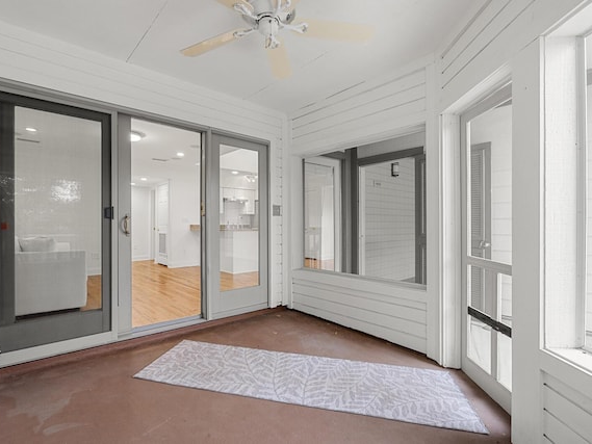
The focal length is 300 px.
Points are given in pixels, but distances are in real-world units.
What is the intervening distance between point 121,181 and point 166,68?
47.5 inches

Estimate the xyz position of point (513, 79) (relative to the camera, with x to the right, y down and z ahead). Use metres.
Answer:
(1.17, -0.77, 1.67)

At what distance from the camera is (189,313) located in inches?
148

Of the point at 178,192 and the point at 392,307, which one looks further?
the point at 178,192

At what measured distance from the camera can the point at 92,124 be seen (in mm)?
2703

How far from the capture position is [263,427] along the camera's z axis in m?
1.70

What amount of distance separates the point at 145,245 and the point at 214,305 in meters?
6.41

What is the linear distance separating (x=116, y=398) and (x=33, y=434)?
425mm

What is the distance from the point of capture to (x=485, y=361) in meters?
2.19

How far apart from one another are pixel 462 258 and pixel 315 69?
86.4 inches

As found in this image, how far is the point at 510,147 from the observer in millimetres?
1978

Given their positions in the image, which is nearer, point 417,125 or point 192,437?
point 192,437

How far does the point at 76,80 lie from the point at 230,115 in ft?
5.10

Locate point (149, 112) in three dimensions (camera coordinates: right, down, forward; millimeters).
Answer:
(-1474, -1095, 2955)

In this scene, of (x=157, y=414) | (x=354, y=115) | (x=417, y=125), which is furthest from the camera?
(x=354, y=115)

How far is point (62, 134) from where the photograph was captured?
256 cm

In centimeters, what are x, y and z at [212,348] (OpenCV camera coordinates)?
(-78, 118, 276)

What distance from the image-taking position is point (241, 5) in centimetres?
175

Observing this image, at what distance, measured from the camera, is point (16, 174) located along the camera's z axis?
91.7 inches

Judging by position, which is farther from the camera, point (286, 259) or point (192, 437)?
point (286, 259)

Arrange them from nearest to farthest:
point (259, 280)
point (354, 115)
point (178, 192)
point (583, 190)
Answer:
point (583, 190), point (354, 115), point (259, 280), point (178, 192)

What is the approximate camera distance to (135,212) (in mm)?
8846

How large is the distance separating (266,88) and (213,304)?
101 inches
